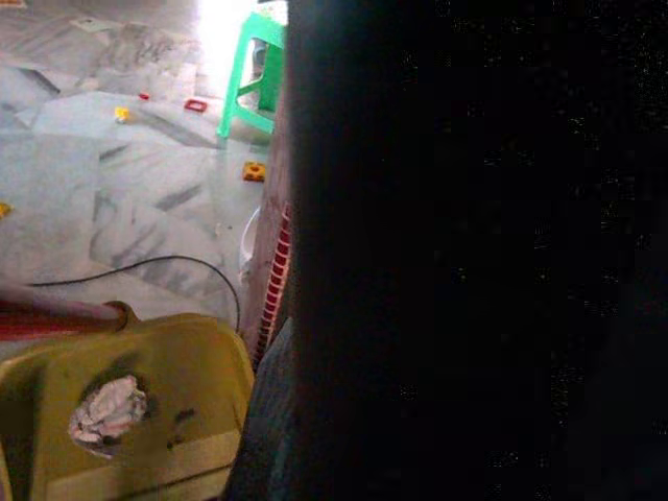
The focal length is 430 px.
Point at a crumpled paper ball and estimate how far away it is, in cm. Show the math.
Pixel: (108, 410)
Edges: (88, 395), (129, 429)
Span in pixels = √((129 − 88)² + (429 − 395)²) = 53 px
Real span ≈ 7.3 cm
Depth = focal length × real span ÷ span in pixels = 430 × 7.3 ÷ 53 = 59.2 cm
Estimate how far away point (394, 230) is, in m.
0.060
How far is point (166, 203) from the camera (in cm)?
113.1
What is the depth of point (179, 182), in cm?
119.7
